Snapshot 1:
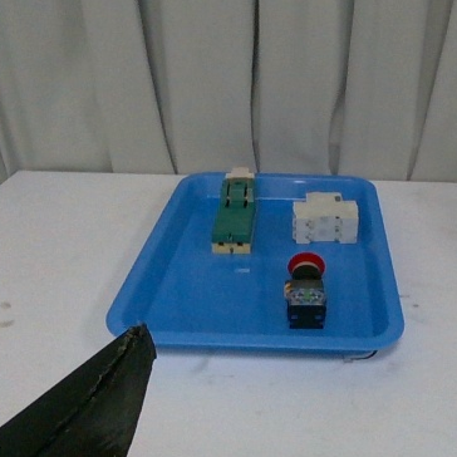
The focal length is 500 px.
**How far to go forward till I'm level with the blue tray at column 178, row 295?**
approximately 32.8 cm

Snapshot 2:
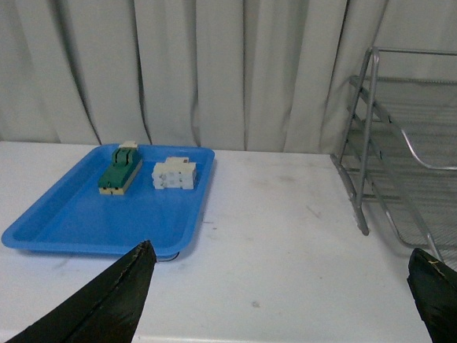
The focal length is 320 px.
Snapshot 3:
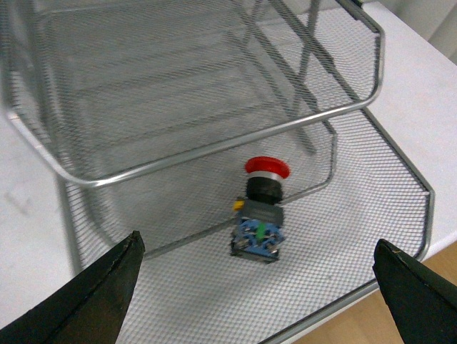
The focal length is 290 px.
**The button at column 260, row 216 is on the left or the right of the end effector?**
right

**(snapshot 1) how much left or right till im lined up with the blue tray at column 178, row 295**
left: 13.3 cm

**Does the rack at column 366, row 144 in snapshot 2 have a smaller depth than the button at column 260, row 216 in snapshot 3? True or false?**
false

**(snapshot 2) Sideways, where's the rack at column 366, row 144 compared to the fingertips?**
right: 17.7 cm

